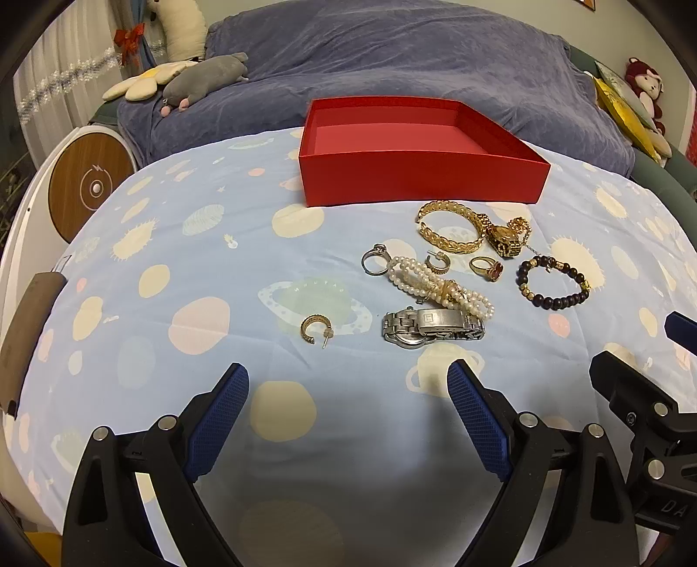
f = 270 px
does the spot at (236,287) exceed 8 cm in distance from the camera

Yes

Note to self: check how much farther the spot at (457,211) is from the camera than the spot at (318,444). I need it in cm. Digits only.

10.4

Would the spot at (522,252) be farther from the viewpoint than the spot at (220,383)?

Yes

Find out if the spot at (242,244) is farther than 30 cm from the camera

No

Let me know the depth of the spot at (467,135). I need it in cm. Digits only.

34.1

